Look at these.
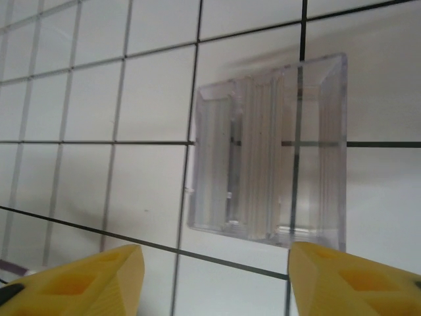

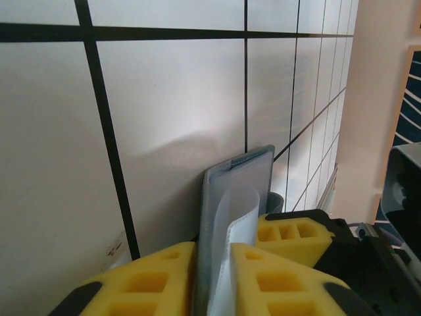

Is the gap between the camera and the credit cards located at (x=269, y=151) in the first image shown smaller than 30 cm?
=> Yes.
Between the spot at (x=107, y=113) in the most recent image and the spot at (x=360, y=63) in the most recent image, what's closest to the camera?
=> spot at (x=107, y=113) in the most recent image
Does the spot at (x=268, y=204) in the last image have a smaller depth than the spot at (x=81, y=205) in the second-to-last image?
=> Yes.
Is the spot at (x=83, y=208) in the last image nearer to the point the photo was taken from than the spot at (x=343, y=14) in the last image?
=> Yes.
